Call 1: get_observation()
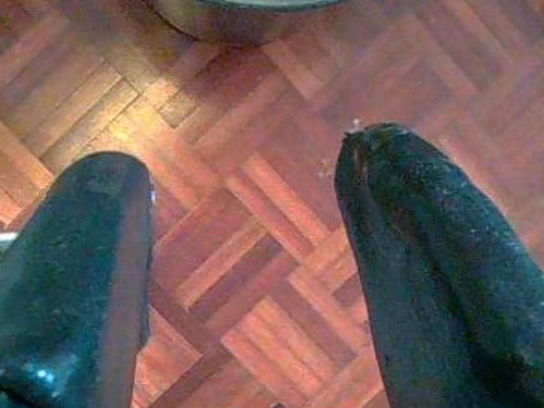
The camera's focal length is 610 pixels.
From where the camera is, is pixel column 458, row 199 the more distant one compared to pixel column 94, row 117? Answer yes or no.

No.

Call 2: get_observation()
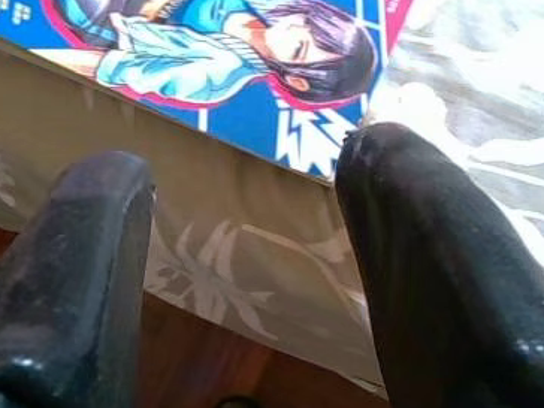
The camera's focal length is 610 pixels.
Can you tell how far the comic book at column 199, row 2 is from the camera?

It's about 286 mm away.

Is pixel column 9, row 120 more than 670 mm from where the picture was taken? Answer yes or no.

No.

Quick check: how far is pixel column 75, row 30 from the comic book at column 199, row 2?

About 60 mm apart.

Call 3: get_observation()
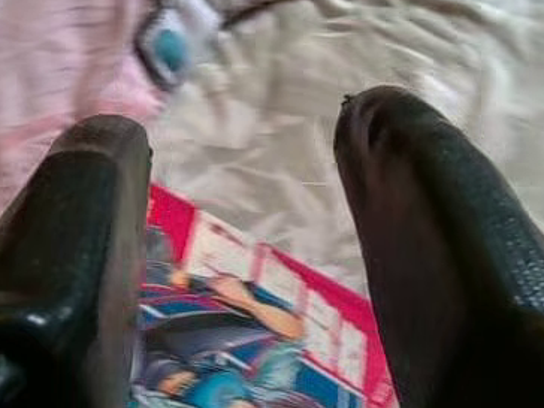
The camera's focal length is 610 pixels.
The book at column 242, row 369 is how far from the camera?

It's 341 mm away.

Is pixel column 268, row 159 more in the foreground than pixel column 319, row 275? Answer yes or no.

No.

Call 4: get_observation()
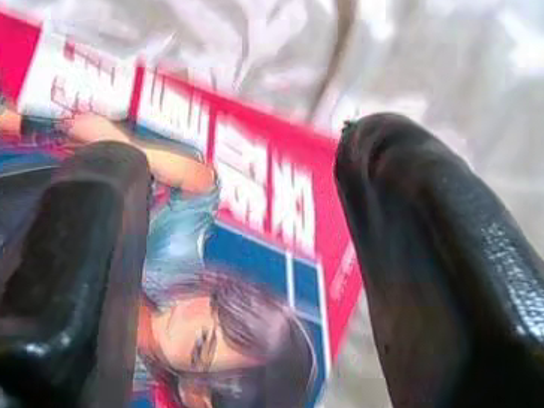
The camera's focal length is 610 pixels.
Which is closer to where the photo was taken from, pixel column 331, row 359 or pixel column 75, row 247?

Pixel column 75, row 247.

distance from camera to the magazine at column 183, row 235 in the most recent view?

It's roughly 207 mm from the lens.

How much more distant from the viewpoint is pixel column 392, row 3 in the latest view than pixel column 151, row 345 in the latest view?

116 mm farther.

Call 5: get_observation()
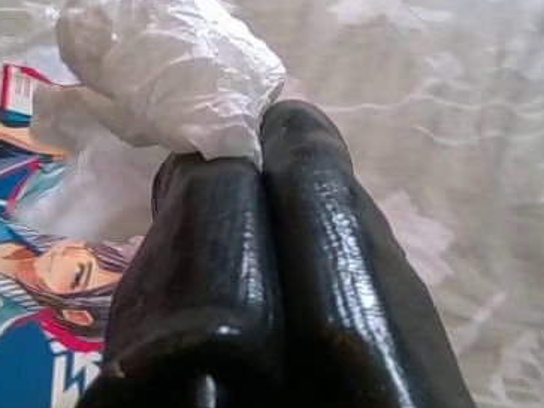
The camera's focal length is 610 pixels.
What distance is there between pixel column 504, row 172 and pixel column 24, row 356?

Just about 213 mm.

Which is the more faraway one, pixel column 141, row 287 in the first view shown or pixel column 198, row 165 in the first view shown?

Probably pixel column 198, row 165 in the first view shown.

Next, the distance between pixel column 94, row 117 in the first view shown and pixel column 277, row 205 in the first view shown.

I'd say 218 mm.

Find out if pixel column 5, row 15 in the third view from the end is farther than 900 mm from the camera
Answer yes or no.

No.

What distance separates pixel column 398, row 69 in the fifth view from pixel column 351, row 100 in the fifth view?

It comes to 34 mm.

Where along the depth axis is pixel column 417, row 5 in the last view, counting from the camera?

Estimated at 340 mm.

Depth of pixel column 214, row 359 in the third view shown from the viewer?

Roughly 344 mm.

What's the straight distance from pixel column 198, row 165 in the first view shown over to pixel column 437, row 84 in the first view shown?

~280 mm

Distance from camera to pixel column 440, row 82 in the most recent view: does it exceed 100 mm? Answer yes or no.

Yes.

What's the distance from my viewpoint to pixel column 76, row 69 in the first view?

Estimated at 623 mm.

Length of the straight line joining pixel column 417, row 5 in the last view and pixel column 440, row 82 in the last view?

Around 61 mm.

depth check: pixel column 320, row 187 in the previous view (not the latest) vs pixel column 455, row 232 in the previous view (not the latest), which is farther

Pixel column 320, row 187 in the previous view (not the latest).

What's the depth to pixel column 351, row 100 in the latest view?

Close to 293 mm.

